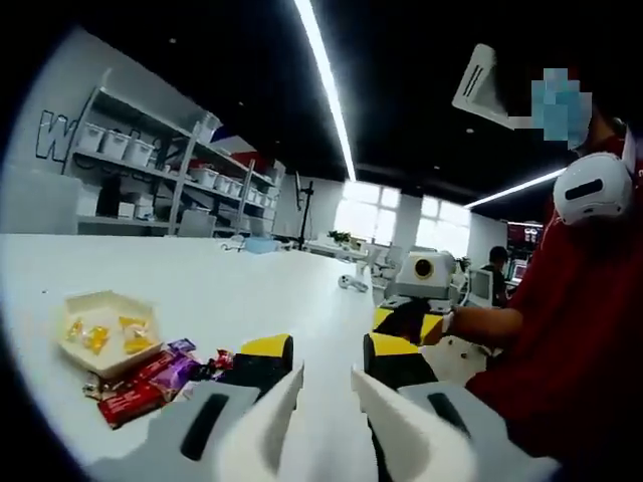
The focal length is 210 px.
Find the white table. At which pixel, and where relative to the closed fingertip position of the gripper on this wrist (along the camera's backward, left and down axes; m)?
(251,291), offset (-0.457, 0.214, 0.094)

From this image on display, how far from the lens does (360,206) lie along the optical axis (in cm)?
556.0

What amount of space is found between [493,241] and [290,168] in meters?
5.903

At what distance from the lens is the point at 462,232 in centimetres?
478.6

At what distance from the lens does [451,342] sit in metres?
1.959

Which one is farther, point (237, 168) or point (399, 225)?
point (399, 225)

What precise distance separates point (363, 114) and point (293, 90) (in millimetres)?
1040

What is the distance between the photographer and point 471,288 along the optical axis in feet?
6.322

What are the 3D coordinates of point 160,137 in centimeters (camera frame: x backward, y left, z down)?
(-187.3, 215.9, -136.8)

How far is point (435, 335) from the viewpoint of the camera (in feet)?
0.689

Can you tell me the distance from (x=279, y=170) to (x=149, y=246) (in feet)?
14.956

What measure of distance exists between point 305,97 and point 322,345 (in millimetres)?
3011

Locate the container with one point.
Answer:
(105,326)

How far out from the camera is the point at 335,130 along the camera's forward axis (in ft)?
10.706

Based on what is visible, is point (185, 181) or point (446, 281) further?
point (185, 181)

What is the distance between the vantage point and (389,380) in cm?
6.5

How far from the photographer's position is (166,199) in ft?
7.468

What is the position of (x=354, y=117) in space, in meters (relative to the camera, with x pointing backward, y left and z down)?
(-2.768, -0.422, -1.852)

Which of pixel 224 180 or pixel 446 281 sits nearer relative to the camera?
pixel 446 281
